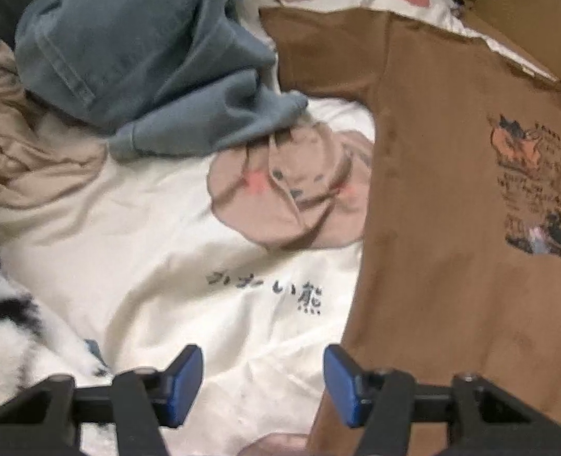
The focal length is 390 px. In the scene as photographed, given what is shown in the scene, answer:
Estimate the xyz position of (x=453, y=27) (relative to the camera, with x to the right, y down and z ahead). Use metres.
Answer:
(0.303, -0.355, 0.563)

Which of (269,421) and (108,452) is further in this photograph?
(269,421)

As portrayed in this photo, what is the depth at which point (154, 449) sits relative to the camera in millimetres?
59

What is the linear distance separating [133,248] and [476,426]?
0.914 feet

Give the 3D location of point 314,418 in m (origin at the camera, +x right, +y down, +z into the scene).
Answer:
(0.025, 0.134, 0.250)

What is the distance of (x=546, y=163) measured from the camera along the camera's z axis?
1.379ft

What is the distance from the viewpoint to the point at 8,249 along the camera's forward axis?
0.889ft

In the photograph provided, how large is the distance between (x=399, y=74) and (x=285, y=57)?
0.488 ft

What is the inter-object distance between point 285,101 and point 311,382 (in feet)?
0.877

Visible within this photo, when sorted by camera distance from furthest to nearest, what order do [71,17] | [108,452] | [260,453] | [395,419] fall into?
1. [71,17]
2. [260,453]
3. [108,452]
4. [395,419]

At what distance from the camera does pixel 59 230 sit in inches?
11.44

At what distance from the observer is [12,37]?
1.101ft

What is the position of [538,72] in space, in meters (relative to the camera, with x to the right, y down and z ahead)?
(0.488, -0.303, 0.568)

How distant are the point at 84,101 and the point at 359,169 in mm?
271

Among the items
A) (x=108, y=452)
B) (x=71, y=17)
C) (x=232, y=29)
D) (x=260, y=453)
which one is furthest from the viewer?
(x=232, y=29)

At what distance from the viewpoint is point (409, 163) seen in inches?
14.89

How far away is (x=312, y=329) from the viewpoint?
286mm

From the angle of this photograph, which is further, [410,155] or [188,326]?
[410,155]

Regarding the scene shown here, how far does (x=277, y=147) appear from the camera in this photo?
37.8 cm

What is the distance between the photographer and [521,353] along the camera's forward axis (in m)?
0.285

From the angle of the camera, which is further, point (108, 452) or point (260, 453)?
point (260, 453)

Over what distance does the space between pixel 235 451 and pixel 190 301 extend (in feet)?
0.376

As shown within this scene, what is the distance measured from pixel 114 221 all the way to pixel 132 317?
3.76 inches
